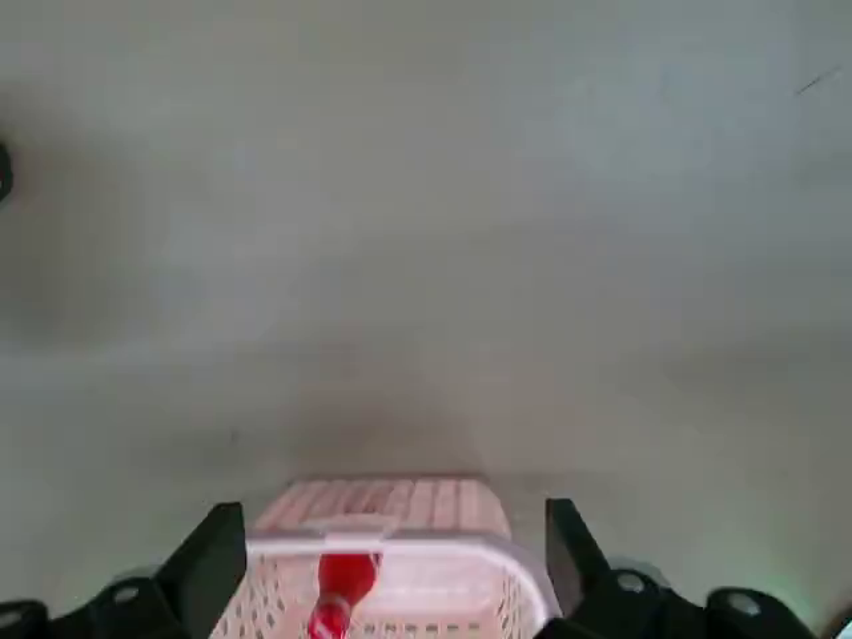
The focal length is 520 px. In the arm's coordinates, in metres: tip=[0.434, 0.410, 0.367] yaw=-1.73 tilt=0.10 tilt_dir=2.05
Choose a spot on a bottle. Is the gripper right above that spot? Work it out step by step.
Bottle: at (344, 591)
Where the gripper would land: (450, 313)
Offset right in the picture ≈ -0.080 m
Offset up in the picture ≈ -0.209 m
Picture right, in the arm's axes = (cos(yaw), sin(yaw)) = (cos(-1.73), sin(-1.73)) = (-0.159, -0.987)
Picture up, in the arm's axes = (-sin(yaw), cos(yaw)) = (0.987, -0.159)
Move = offset right × picture right + offset up × picture up = -0.080 × (-0.159, -0.987) + (-0.209) × (0.987, -0.159) = (-0.194, 0.112) m
New position = tip + move = (0.434, 0.410) + (-0.194, 0.112) = (0.240, 0.522) m
Distance to move = √((-0.194)² + 0.112²) = 0.224 m
Lined up (within 0.02 m)? 0.224 ≥ 0.02, so no
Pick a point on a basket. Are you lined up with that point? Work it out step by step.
Basket: at (400, 507)
Where the gripper would land: (450, 313)
Offset right in the picture ≈ -0.041 m
Offset up in the picture ≈ -0.163 m
Picture right, in the arm's axes = (cos(yaw), sin(yaw)) = (cos(-1.73), sin(-1.73)) = (-0.159, -0.987)
Picture up, in the arm's axes = (-sin(yaw), cos(yaw)) = (0.987, -0.159)
Move = offset right × picture right + offset up × picture up = -0.041 × (-0.159, -0.987) + (-0.163) × (0.987, -0.159) = (-0.154, 0.066) m
New position = tip + move = (0.434, 0.410) + (-0.154, 0.066) = (0.280, 0.476) m
Distance to move = √((-0.154)² + 0.066²) = 0.168 m
Lined up (within 0.02 m)? 0.168 ≥ 0.02, so no
